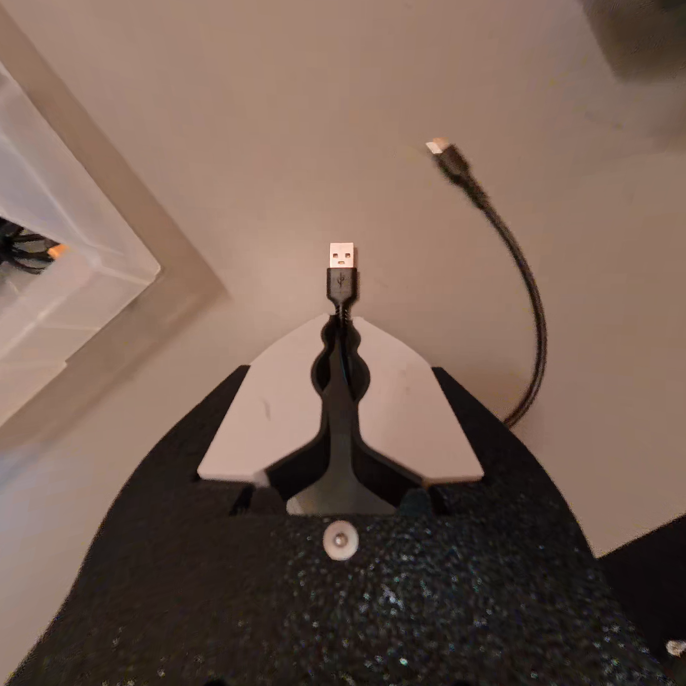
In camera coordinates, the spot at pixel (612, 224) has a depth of 0.133 meters.
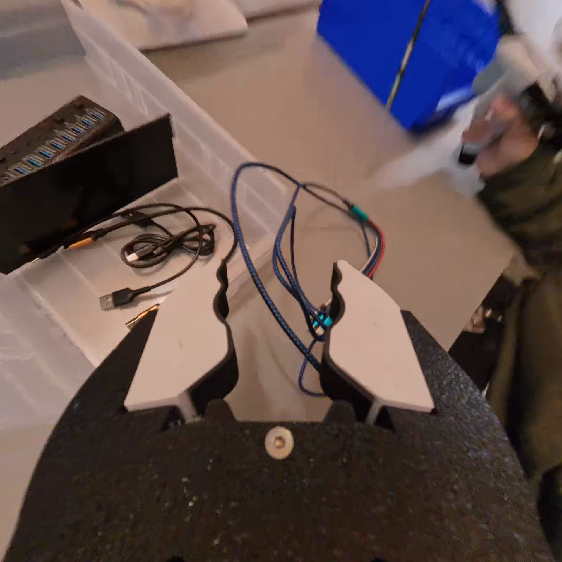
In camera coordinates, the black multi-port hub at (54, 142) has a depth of 0.237 meters.
